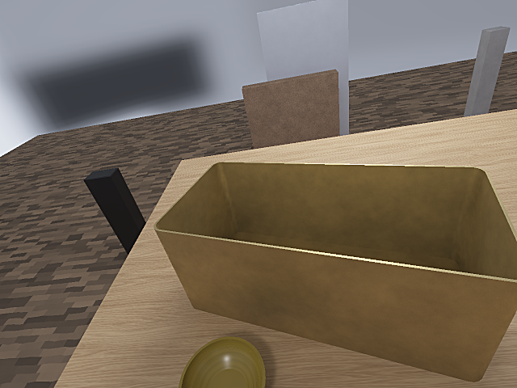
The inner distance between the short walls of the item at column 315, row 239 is 39.4 centimeters.
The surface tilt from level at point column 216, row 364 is 31 degrees.
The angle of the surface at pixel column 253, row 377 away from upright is 57 degrees.
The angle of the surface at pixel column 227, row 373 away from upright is 88 degrees.
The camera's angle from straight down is 57 degrees.
